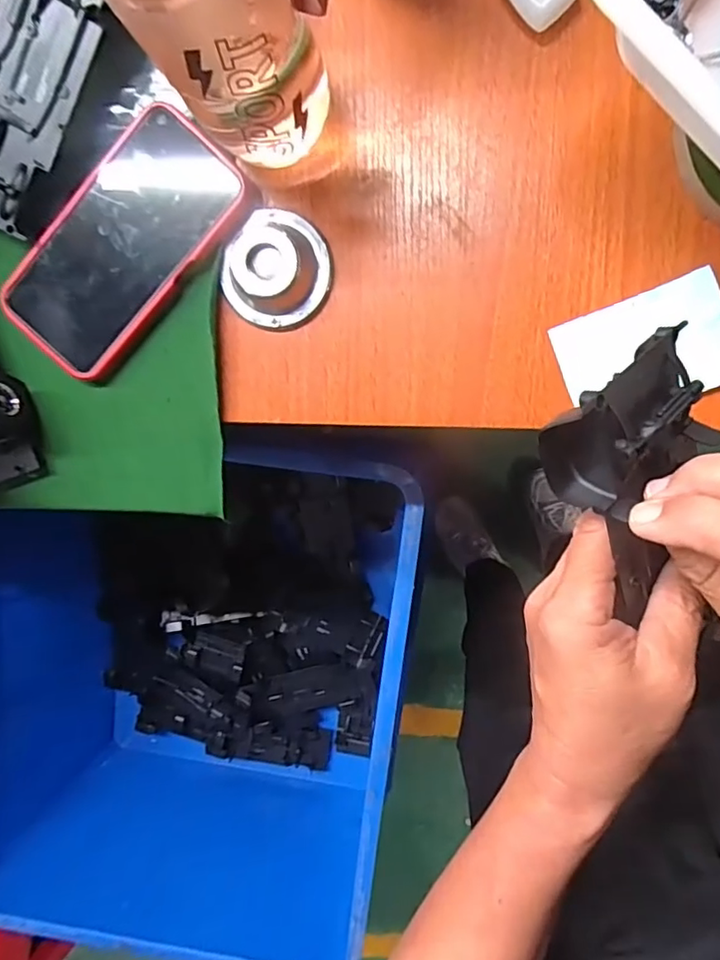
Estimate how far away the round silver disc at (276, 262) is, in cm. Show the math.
Edge pixels: (276, 207), (276, 331)
Real size ≈ 7.7 cm
Apparent size = 331 − 207 = 124 px
Focal length ≈ 560 px
Depth = focal length × real size ÷ apparent size = 560 × 7.7 ÷ 124 = 34.8 cm
